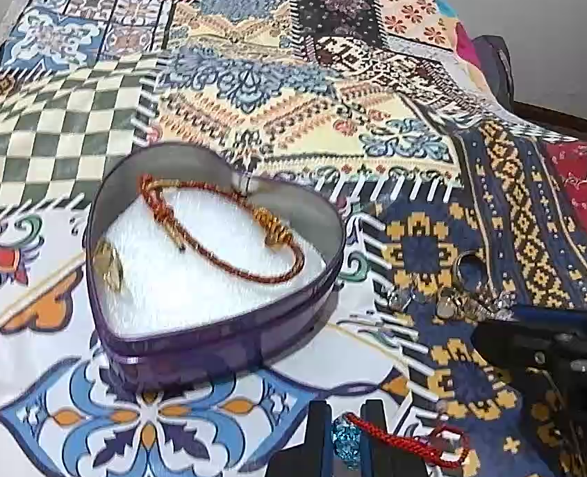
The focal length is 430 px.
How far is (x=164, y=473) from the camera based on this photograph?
112 mm

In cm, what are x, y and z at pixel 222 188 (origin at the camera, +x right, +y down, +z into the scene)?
(-3.1, -2.2, 18.4)

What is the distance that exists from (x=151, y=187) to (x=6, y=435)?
111mm

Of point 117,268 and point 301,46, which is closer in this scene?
point 117,268

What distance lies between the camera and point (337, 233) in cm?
16.3

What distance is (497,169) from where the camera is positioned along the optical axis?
0.784 feet

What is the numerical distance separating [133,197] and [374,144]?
12.7 centimetres

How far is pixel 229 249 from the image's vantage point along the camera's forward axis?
0.162 m

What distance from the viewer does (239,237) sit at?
0.167 meters

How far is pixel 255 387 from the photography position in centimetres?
14.3

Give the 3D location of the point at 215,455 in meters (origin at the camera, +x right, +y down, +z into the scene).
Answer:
(-0.026, 0.066, 0.120)

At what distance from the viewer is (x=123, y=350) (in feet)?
0.382

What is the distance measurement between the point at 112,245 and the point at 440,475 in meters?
0.145

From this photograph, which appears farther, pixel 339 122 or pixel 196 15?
pixel 196 15

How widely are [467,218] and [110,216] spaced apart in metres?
0.172

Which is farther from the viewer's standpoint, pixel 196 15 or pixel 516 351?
pixel 196 15

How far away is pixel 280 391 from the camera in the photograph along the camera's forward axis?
0.466ft
